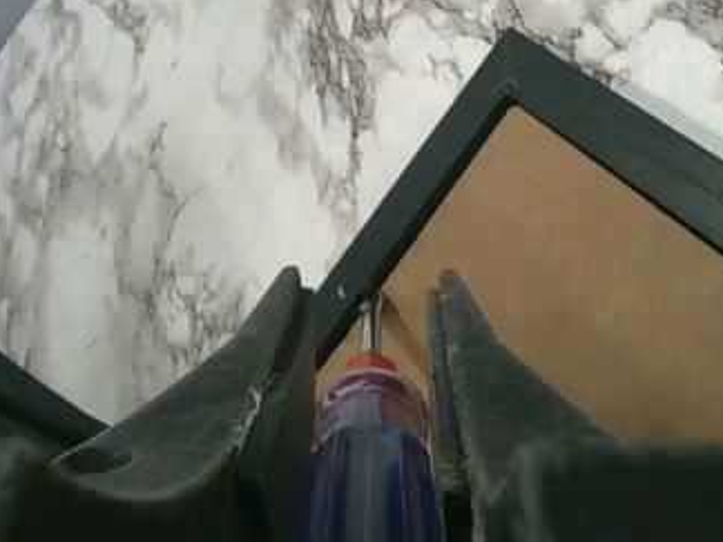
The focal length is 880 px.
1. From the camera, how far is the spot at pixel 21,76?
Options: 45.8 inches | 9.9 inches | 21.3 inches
21.3 inches
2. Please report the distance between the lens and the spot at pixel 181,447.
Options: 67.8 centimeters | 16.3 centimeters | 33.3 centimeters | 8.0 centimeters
8.0 centimeters
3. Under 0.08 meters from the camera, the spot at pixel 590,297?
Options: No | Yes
No
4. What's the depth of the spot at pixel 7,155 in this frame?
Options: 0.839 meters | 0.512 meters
0.512 meters
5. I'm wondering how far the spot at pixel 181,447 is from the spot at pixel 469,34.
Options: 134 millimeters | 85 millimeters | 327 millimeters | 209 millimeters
209 millimeters
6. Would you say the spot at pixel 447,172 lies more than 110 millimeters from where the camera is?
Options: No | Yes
Yes
